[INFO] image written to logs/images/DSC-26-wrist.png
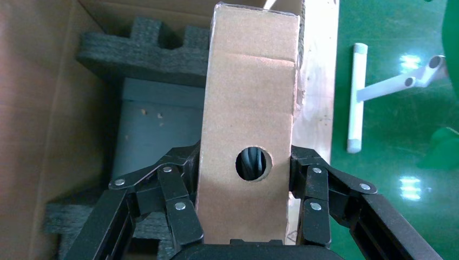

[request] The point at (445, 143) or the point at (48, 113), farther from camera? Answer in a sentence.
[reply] The point at (445, 143) is more distant.
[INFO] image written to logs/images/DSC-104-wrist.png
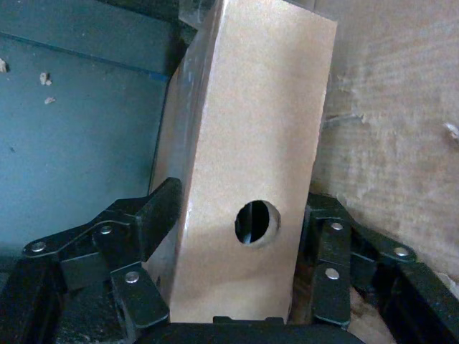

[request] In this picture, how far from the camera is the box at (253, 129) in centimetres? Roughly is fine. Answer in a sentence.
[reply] The camera is 12 centimeters from the box at (253, 129).
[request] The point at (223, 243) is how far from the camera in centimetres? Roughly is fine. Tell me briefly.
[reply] Roughly 12 centimeters from the viewpoint.
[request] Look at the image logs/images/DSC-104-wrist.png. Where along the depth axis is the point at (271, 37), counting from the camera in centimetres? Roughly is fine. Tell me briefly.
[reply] 12 centimeters or so.
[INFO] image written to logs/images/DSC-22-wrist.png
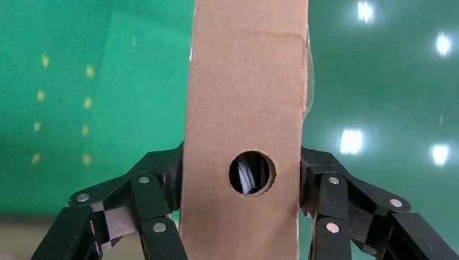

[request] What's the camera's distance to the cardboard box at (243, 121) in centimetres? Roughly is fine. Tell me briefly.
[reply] Estimated at 13 centimeters.
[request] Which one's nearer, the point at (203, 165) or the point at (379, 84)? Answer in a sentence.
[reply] It's the point at (203, 165).
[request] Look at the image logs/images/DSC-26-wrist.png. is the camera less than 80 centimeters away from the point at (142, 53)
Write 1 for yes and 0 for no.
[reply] 1
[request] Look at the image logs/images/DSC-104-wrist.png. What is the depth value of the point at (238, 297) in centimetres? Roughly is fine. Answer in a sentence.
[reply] It's 13 centimeters away.
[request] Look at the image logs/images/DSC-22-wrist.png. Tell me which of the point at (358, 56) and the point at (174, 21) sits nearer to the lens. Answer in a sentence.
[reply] That would be the point at (174, 21).
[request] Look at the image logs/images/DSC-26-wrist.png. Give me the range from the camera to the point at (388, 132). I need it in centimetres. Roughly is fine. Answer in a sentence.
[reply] Its depth is about 126 centimeters.
